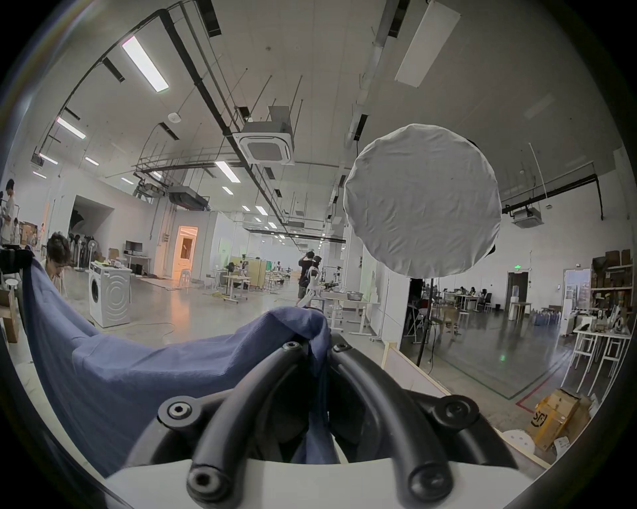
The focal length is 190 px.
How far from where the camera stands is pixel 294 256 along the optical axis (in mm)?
7664

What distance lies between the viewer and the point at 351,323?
4395 millimetres

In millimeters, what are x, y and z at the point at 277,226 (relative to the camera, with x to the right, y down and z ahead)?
(-1777, -1206, 7985)

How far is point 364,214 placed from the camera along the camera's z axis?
3.331ft

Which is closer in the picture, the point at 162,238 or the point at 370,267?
the point at 370,267

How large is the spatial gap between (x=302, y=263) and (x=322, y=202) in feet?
15.603

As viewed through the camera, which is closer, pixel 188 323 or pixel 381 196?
pixel 381 196

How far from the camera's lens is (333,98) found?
3.571 m

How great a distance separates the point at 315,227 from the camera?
8289 millimetres

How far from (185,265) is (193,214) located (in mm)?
2135

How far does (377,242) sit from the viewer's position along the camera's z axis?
1.073m

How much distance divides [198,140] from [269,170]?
3161 millimetres

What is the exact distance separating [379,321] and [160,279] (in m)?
7.357

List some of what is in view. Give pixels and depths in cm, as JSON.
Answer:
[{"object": "round white lamp diffuser", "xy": [422, 203], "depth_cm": 78.2}]

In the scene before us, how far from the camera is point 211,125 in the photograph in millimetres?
4363

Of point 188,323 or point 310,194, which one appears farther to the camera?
point 310,194

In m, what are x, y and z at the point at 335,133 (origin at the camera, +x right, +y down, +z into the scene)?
(0.508, -3.622, 4.849)

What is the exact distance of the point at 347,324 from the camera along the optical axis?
430.2 cm
